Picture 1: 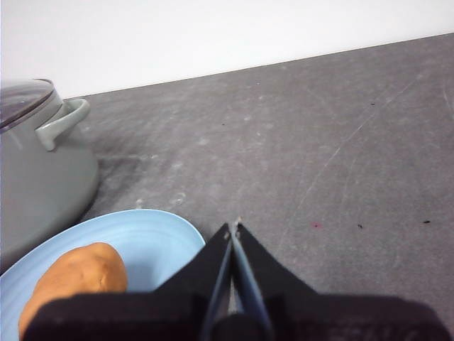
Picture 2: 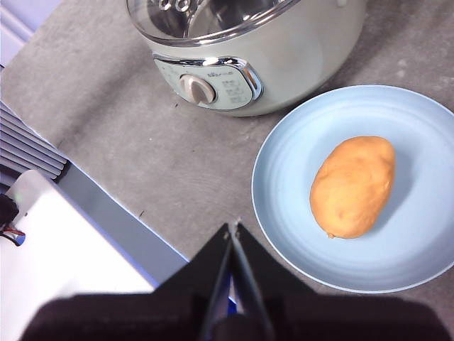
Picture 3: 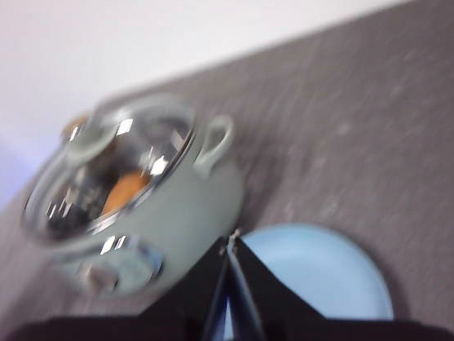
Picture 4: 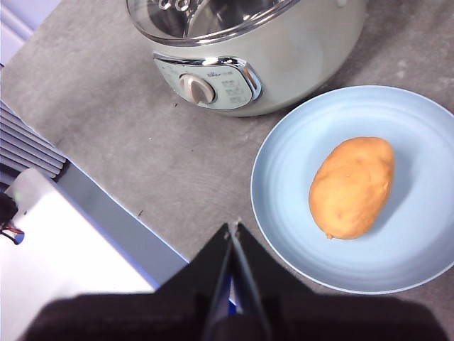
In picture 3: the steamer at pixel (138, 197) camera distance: 0.34 m
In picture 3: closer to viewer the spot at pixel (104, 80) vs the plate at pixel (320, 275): The plate at pixel (320, 275)
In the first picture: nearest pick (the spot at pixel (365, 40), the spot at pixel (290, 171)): The spot at pixel (290, 171)
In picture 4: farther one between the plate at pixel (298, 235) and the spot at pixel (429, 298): The plate at pixel (298, 235)
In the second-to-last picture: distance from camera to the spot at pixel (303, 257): 0.37 m
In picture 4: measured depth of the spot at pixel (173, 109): 0.45 m
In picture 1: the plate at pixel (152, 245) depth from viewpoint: 0.31 m
